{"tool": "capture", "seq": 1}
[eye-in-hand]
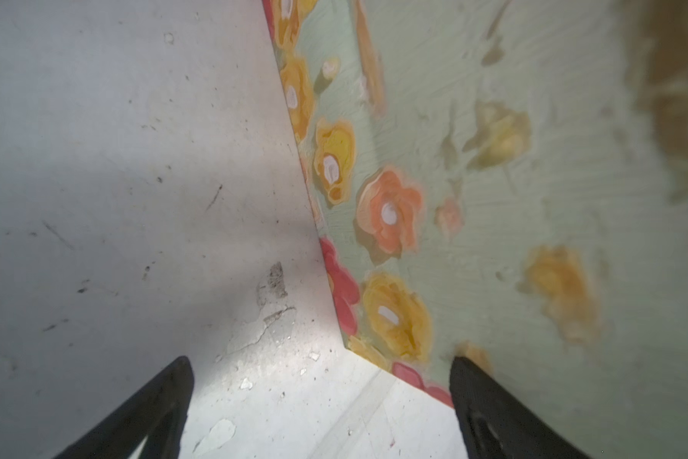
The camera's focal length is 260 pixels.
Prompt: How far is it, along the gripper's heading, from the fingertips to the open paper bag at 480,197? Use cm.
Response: 0.6 cm

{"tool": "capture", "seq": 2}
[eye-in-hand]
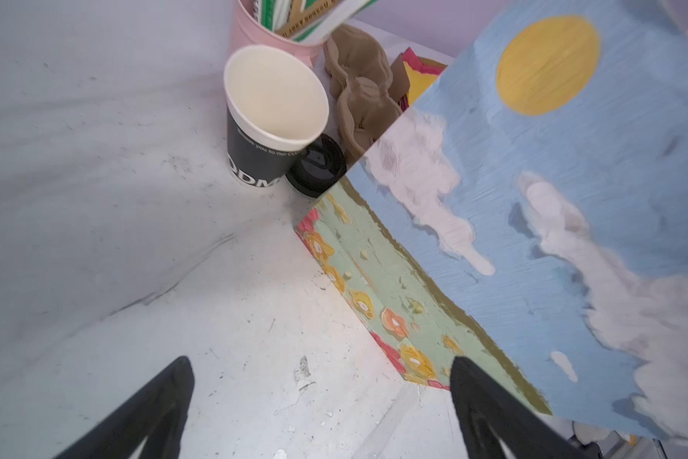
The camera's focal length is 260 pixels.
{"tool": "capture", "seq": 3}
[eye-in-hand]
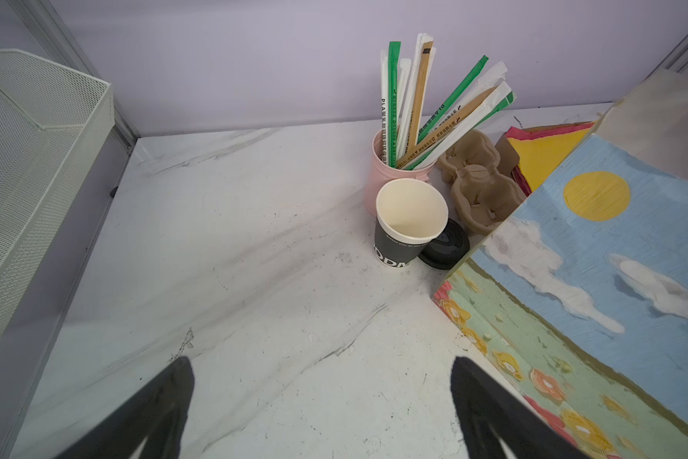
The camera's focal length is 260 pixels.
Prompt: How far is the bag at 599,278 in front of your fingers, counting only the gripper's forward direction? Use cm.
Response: 7.4 cm

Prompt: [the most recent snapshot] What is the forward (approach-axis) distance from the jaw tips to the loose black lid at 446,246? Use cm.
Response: 27.5 cm

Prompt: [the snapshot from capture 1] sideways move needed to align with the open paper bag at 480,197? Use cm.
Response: right by 4.5 cm

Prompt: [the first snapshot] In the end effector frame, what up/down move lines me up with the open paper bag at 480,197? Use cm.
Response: up by 6.2 cm

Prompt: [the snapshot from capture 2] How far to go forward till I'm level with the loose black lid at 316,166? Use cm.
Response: 25.6 cm

